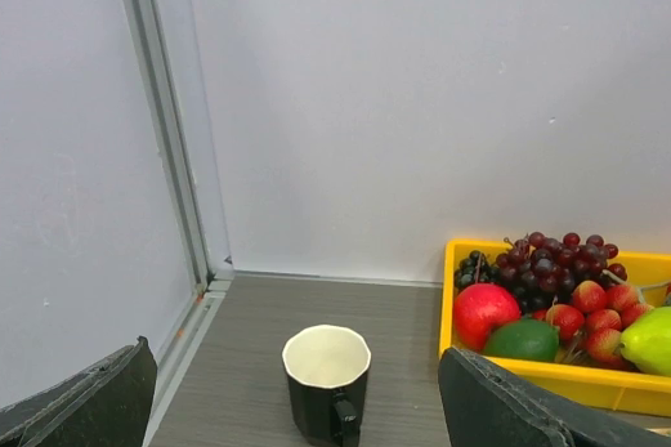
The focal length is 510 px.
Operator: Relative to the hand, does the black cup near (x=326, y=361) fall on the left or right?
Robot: right
